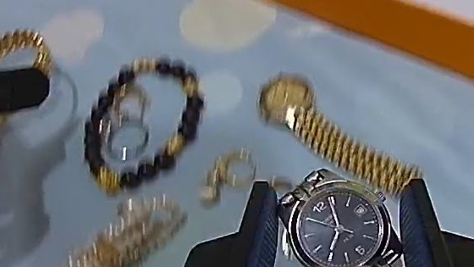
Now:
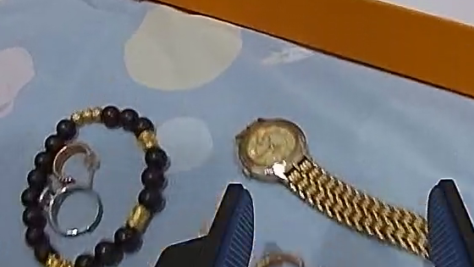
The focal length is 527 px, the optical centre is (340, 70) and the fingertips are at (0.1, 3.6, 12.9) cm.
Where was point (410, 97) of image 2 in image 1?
[406, 71]
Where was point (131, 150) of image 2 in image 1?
[176, 94]
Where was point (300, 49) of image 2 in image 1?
[322, 24]
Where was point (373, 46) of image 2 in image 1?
[382, 27]
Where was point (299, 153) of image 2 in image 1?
[307, 102]
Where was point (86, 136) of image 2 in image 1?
[142, 82]
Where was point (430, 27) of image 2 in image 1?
[422, 13]
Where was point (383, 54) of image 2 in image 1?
[389, 34]
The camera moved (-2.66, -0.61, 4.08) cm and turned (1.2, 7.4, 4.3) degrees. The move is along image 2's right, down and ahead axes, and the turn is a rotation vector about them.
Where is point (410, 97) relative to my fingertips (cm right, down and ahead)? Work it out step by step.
Match in image 1: (406, 71)
Lens distortion: small
Without the rotation = (406, 71) rotated by (-1.2, -7.4, -4.3) degrees = (338, 80)
Shift in x = 338 - 410 = -72 px
Pixels from centre = 338 - 340 = -2 px
Depth = (focal length * move right - pixels from centre * move ahead) / shift = (527 * (-2.66) - (-2) * 4.08) / (-72) = (-1401.82 - (-8.16)) / (-72) = -1393.66 / (-72) = 19.4 cm
Right of the camera = (x - centre x) * depth / focal length = (410 - 340) * 19.4 / 527 = 2.6 cm
Down from the camera = (y - centre y) * depth / focal length = (97 - 70) * 19.4 / 527 = 1.0 cm
From the fingertips = (right, down, depth) - fingertips = (2.6, 1.0, 19.4) - (0.1, 3.6, 12.9) = (2.5, -2.6, 6.5) cm
Would closing now pinch that exact spot? no
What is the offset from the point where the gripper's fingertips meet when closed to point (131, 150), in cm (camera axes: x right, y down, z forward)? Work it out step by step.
Match in image 1: (176, 94)
Lens distortion: too large to triangulate
Estimated depth: about 17.9 cm
Right of the camera: about -7.6 cm
Down from the camera: about 2.9 cm
From the fingertips = (right, down, depth) - fingertips = (-7.6, 2.9, 17.9) - (0.1, 3.6, 12.9) = (-7.7, -0.7, 5.0) cm
Would closing now pinch that exact spot? no
